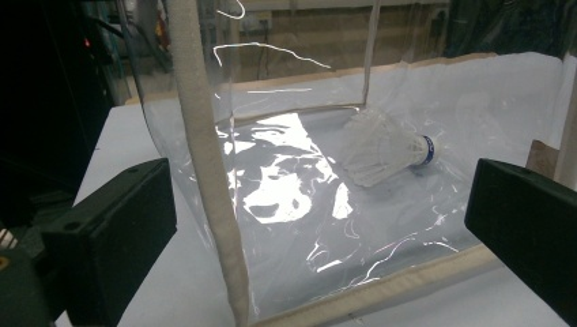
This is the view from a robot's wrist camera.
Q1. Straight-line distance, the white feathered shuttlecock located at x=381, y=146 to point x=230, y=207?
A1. Roughly 21.6 cm in a straight line.

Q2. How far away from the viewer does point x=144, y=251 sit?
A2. 7.3 cm.

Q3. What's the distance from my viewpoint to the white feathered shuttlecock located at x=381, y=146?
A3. Around 29.4 cm.

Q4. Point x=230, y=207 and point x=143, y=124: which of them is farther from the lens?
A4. I'd go with point x=143, y=124.

